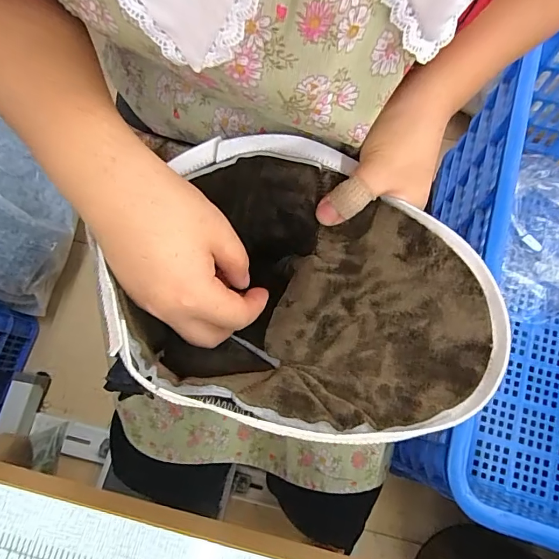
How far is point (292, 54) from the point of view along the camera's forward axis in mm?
219

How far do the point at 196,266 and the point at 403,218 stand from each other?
0.148 meters

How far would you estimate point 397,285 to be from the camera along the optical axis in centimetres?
27.8

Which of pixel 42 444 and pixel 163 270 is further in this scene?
pixel 42 444

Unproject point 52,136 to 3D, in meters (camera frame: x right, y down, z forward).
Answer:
(-0.121, -0.076, 0.228)

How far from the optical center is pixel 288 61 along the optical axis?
0.222 meters

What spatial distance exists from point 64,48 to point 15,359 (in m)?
0.959

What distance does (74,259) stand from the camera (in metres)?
1.056

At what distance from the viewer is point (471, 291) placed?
0.263m

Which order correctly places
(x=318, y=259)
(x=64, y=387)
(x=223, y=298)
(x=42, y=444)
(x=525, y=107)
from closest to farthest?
1. (x=223, y=298)
2. (x=318, y=259)
3. (x=525, y=107)
4. (x=42, y=444)
5. (x=64, y=387)

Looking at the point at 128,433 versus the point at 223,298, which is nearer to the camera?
the point at 223,298

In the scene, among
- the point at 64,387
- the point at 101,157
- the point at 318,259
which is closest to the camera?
the point at 101,157

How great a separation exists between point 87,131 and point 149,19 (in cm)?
6.1

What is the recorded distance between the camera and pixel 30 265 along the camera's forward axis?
2.784ft

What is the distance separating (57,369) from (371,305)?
3.077 ft

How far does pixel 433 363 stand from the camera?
0.247 metres

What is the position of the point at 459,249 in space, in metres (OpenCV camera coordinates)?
(0.118, -0.019, 0.273)

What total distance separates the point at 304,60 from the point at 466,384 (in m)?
0.197

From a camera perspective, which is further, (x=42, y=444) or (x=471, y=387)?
(x=42, y=444)

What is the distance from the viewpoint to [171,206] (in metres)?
0.217

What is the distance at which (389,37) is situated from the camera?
230 millimetres

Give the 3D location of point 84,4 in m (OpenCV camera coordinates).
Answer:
(-0.109, -0.152, 0.242)

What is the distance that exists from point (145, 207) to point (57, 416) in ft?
3.034
